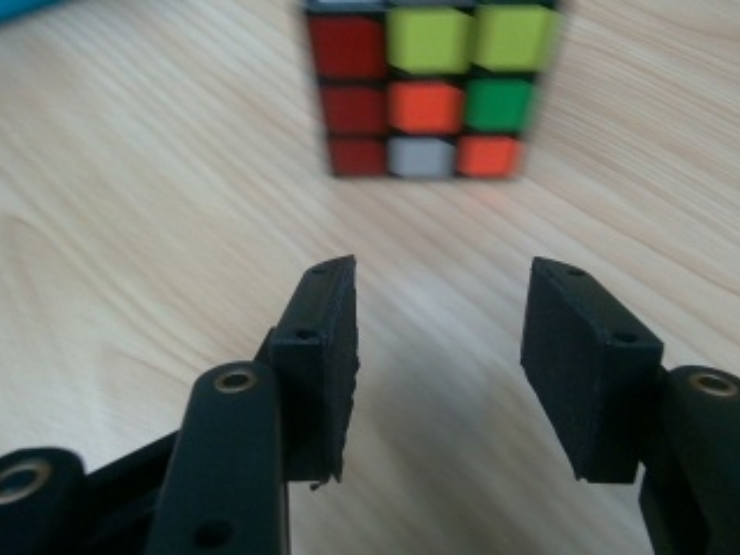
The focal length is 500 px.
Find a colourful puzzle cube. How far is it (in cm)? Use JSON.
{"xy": [428, 89], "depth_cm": 12.0}
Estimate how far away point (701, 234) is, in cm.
13.9
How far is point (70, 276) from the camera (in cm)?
13.7
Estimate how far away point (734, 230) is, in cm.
13.9
